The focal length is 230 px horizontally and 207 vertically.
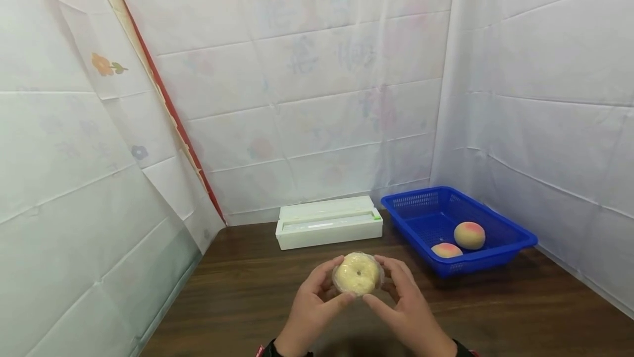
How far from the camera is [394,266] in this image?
39.0 cm

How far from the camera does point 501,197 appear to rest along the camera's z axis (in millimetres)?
743

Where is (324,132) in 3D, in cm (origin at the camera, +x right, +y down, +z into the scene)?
(-0.1, -17.1, 79.7)

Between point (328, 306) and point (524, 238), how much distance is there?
52.7 cm

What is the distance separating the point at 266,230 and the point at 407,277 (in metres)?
0.642

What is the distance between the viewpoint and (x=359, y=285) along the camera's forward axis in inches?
15.02

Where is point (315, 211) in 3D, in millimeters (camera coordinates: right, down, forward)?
(-36, 135, 830)

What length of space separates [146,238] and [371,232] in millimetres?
634

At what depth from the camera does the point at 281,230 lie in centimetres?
75.6

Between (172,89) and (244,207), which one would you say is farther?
(244,207)

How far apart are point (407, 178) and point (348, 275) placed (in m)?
0.613

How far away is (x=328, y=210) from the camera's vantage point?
833mm

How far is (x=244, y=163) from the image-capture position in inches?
32.89

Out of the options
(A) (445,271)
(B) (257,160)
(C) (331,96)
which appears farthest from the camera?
(B) (257,160)

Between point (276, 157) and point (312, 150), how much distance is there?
0.440ft

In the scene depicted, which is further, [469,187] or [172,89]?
[469,187]

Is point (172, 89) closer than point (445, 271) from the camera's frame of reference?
No

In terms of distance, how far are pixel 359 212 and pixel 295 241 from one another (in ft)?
0.799

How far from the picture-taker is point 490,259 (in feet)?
1.784

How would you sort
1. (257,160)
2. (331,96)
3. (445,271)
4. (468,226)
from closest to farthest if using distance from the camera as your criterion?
(445,271)
(468,226)
(331,96)
(257,160)

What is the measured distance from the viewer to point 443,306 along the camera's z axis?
52.5 cm

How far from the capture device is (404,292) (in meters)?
0.364

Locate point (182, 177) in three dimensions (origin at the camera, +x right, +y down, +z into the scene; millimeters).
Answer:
(-472, 1, 769)
